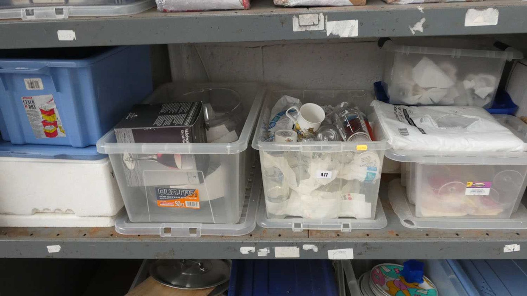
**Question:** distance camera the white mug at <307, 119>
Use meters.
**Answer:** 1.53 m

